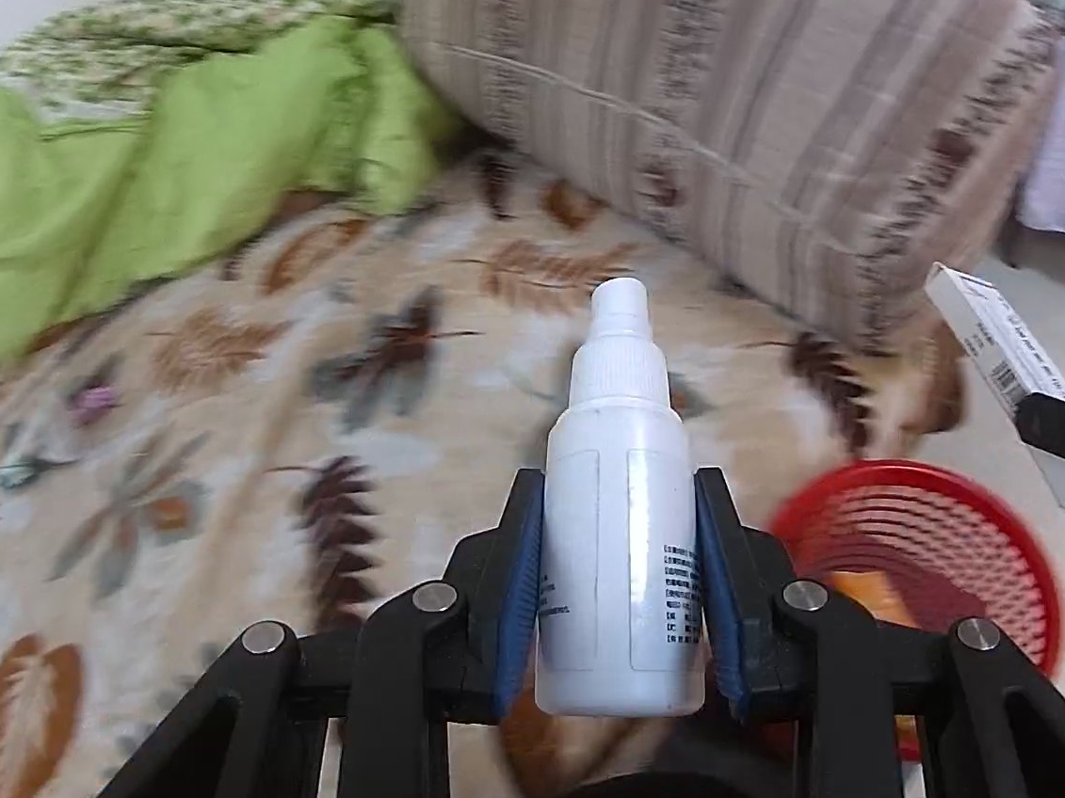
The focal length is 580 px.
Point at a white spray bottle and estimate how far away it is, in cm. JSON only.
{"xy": [620, 538], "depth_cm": 9.5}
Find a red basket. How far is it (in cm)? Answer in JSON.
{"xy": [926, 557], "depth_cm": 36.7}
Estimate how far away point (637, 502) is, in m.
0.099
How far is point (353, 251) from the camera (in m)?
0.593
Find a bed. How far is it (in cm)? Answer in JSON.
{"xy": [153, 463], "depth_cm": 33.0}
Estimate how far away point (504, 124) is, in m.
0.696
